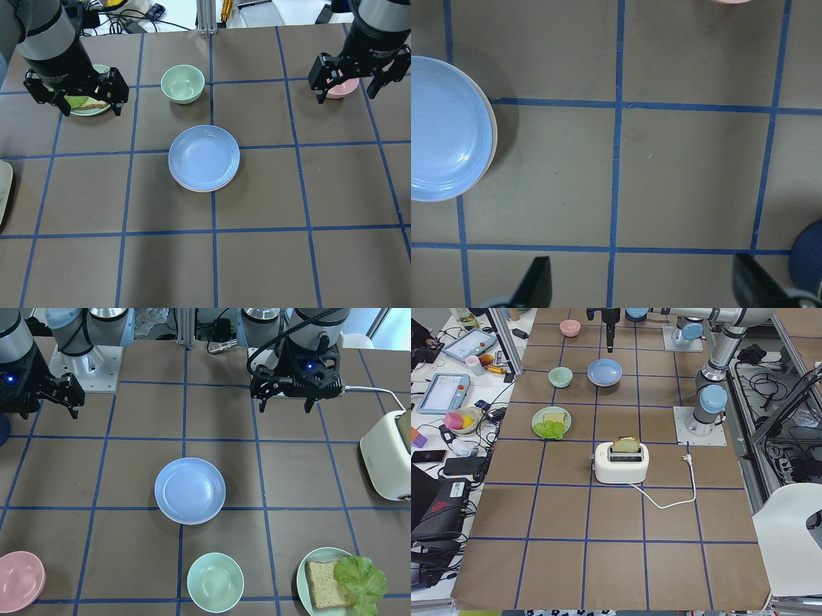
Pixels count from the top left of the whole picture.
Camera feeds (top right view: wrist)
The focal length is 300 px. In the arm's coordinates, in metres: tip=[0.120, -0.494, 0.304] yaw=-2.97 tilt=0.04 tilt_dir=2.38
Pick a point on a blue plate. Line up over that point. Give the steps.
Blue plate: pixel (443, 128)
Where the gripper would land: (621, 162)
Gap right in the image: about -0.264 m
Gap up in the image: about 0.061 m
Image right, in the arm's axes = (cos(yaw), sin(yaw)) = (cos(-2.97), sin(-2.97)) = (-0.985, -0.171)
Image up, in the arm's axes = (-sin(yaw), cos(yaw)) = (0.171, -0.985)
Move = gap right * image right + gap up * image up = -0.264 * (-0.985, -0.171) + 0.061 * (0.171, -0.985) = (0.270, -0.015) m
New position = tip + move = (0.120, -0.494) + (0.270, -0.015) = (0.390, -0.509) m
Length of the move = sqrt(0.270^2 + (-0.015)^2) = 0.270 m
Already lined up (within 0.02 m)? 0.270 >= 0.02, so no
